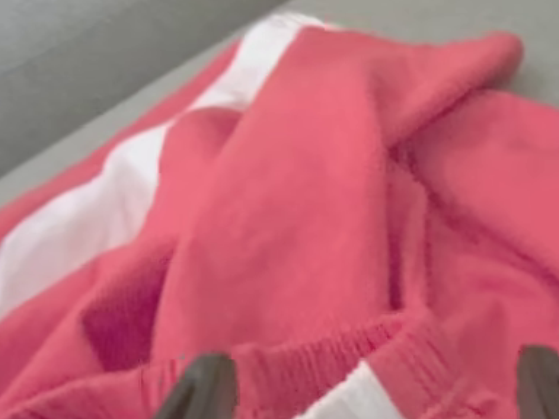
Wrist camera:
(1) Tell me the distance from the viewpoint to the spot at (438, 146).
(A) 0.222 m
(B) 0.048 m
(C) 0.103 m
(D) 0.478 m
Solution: A
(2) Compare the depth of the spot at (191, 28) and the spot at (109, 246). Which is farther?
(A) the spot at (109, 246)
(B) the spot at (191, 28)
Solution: B
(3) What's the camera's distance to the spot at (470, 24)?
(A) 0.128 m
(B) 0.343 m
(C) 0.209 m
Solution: B
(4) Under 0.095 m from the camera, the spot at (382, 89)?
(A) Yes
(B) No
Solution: B
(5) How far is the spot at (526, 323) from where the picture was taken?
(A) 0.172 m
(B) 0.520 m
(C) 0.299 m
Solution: A
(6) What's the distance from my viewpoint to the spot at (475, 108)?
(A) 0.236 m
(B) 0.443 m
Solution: A
